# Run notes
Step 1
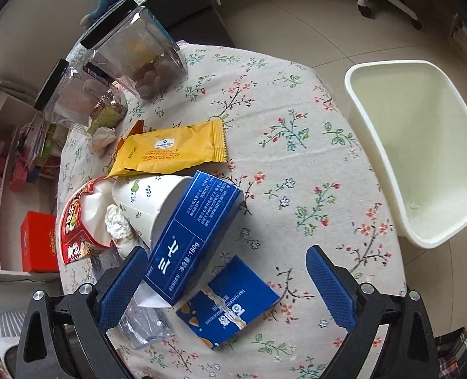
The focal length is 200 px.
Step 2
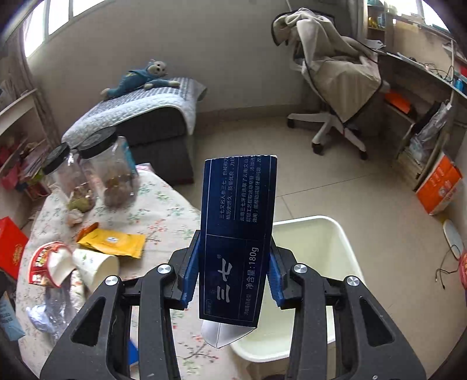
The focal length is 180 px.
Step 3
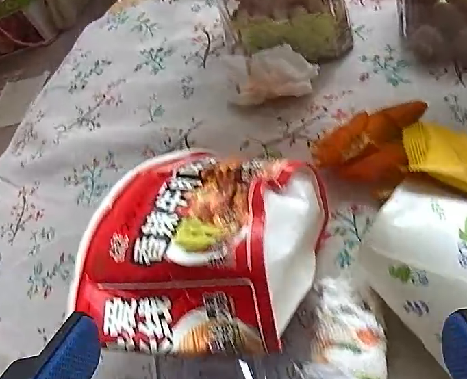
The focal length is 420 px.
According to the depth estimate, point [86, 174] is 320 mm from the camera.
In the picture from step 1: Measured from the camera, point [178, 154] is 193 mm away.
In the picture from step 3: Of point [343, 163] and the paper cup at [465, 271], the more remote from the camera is point [343, 163].
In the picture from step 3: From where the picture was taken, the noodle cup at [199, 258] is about 152 mm away.
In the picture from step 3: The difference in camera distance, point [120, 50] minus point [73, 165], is 64 mm.
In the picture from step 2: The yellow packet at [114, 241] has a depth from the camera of 269 mm.
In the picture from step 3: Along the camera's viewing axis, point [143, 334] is 155 mm out.
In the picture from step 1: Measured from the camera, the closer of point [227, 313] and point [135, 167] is point [227, 313].
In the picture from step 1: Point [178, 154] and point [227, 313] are 163 mm apart.
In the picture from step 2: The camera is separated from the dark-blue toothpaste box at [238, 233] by 96 mm.
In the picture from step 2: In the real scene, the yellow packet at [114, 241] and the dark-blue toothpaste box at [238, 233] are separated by 290 mm, point to point.
